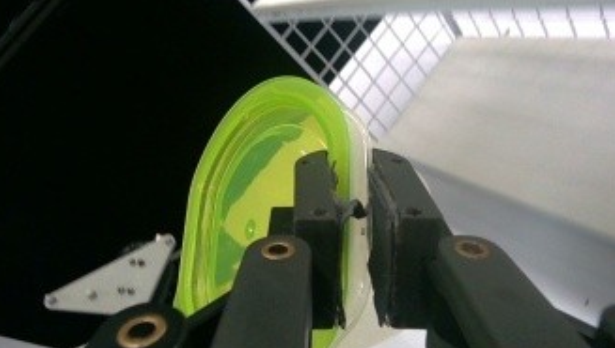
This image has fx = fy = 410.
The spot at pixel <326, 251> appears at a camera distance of 7.9 cm.
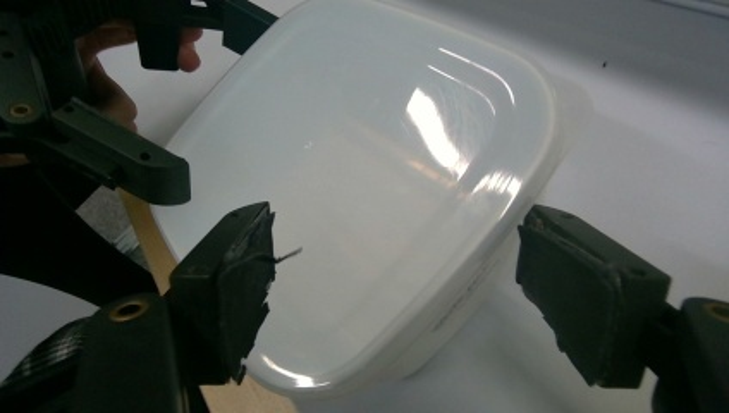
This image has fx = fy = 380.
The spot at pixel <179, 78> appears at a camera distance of 29.2 cm.
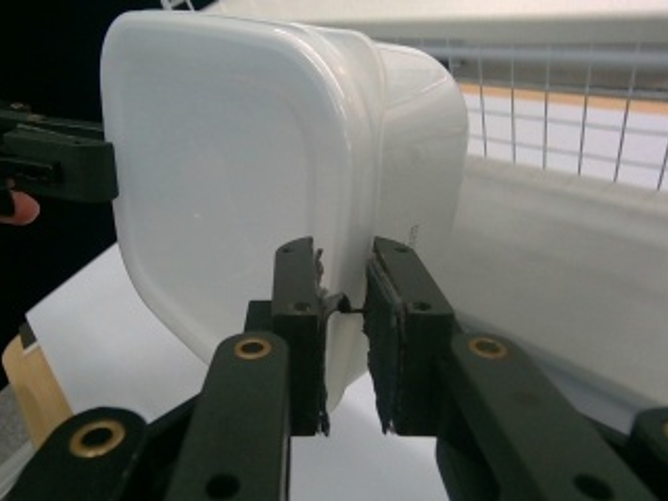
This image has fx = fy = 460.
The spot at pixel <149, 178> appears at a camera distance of 17.9 cm.
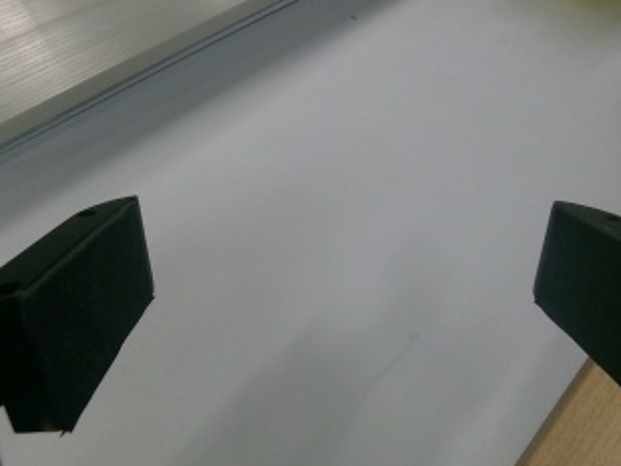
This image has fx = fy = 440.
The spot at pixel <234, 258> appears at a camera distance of 17.0 cm.
